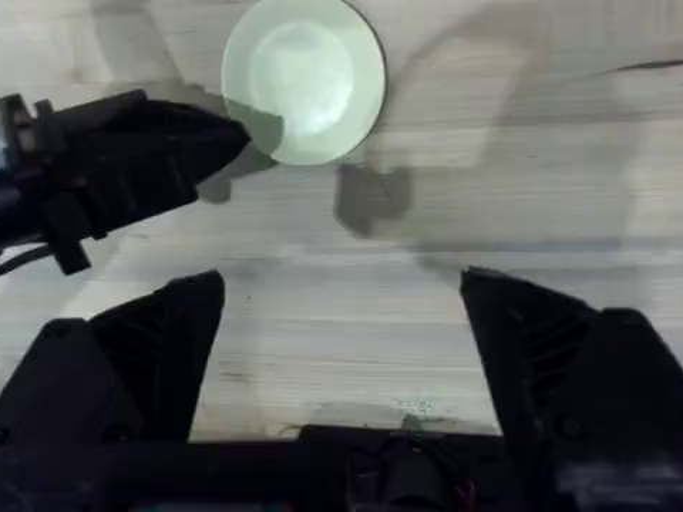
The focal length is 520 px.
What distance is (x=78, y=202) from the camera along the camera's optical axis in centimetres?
25.0

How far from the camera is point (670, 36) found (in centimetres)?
31.6

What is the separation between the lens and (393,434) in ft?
1.43

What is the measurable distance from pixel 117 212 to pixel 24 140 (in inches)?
2.07

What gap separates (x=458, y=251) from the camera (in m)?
0.38

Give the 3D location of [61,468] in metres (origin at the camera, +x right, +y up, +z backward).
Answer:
(-0.053, -0.041, -0.100)

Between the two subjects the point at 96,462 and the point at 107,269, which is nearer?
the point at 96,462

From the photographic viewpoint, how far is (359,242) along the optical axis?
1.282 ft

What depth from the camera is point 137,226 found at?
419mm

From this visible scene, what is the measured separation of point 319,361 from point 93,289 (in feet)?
0.67

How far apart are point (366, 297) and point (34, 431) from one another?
304mm

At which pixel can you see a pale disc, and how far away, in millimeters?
(303, 80), 356 millimeters

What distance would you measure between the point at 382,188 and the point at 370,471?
0.24 m

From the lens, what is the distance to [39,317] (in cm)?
46.5

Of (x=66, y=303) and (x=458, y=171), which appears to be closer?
(x=458, y=171)

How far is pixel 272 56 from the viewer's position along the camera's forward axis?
1.166ft

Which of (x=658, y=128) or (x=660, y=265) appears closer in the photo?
(x=658, y=128)

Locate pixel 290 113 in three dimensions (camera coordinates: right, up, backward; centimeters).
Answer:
(-3.6, 10.1, -36.4)
